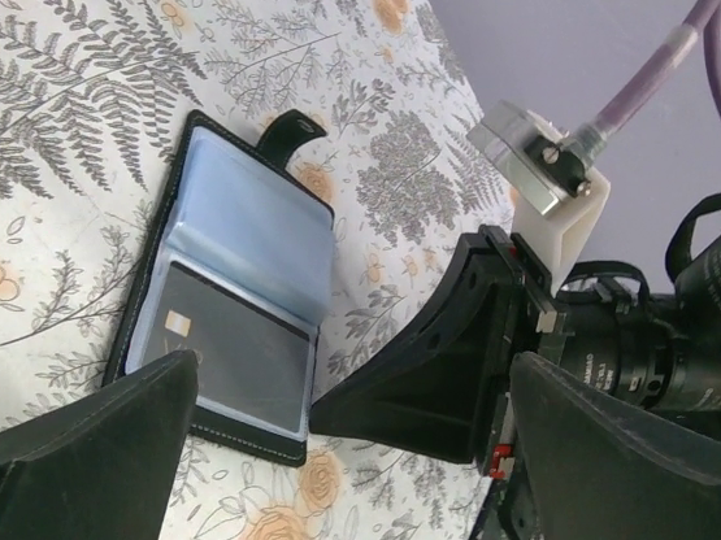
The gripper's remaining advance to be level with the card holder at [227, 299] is 7.9 cm.
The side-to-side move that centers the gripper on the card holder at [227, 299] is 5.9 cm left.
